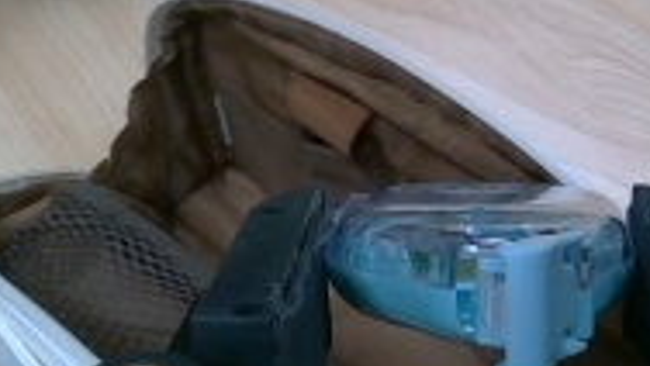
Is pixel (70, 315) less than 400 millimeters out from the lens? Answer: Yes.
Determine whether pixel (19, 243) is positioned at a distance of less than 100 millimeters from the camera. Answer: No.
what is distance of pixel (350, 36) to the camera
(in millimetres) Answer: 187 millimeters.
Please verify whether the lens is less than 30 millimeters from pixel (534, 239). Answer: No.
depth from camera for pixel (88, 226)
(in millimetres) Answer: 233 millimeters.
